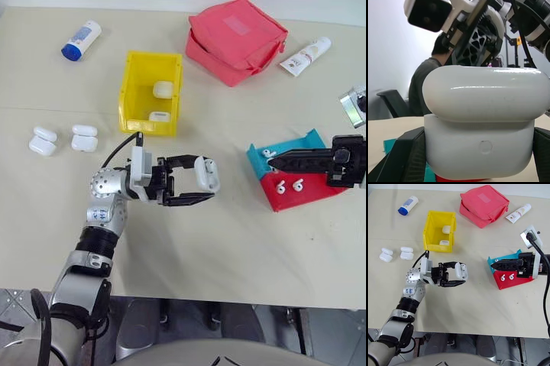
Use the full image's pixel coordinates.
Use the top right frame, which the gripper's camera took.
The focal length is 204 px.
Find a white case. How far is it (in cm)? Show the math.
Position in the image: (480, 128)
Edges: (424, 122), (534, 122)
Apparent size = 534 - 424 = 110 px
True size: about 5.0 cm
Depth = focal length * true size / apparent size = 204 * 5.0 / 110 = 9.3 cm
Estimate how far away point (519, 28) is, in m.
0.272
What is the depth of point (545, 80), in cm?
8.3
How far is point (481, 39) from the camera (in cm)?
21.2
